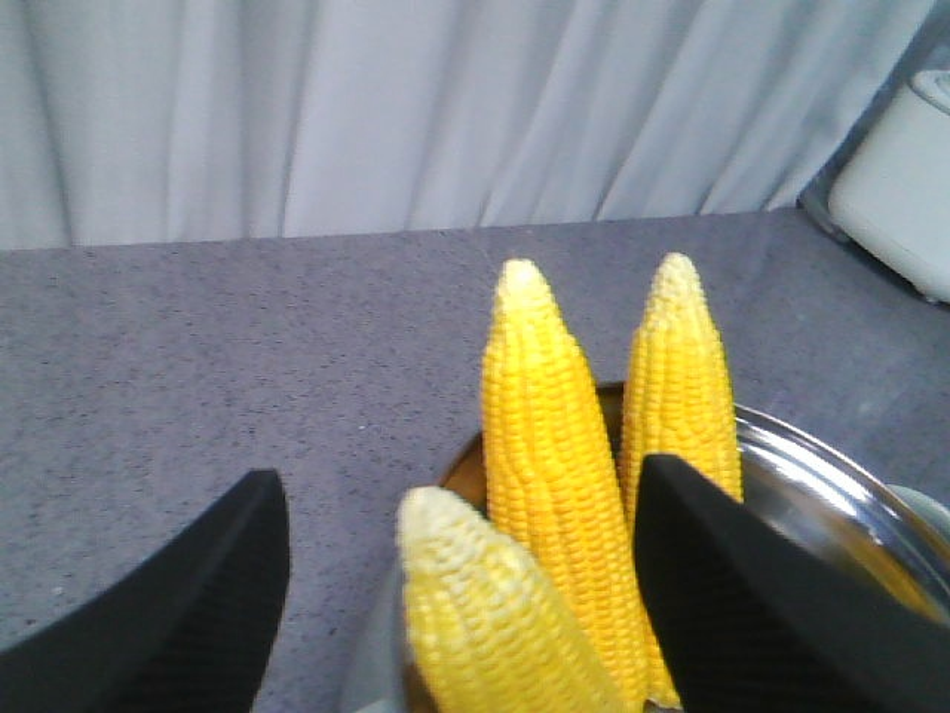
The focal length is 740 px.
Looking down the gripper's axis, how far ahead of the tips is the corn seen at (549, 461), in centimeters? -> approximately 12 cm
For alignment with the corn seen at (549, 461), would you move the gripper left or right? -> right
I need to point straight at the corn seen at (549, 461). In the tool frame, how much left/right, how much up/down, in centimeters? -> right by 3 cm, down by 7 cm
